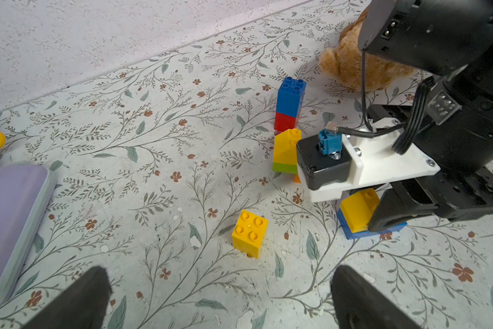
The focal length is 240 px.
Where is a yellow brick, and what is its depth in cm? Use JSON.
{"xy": [250, 227], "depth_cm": 25.9}
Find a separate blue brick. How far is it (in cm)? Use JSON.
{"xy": [291, 92], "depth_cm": 33.1}
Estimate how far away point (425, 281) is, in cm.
24.8
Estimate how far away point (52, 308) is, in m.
0.069
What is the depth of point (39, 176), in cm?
32.9
